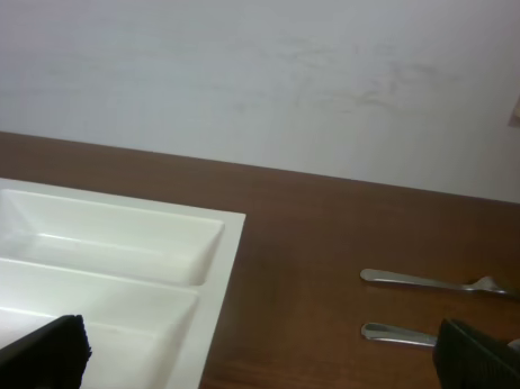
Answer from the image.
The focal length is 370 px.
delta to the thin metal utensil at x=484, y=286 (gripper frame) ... 247 millimeters right; 179 millimeters down; 253 millimeters forward
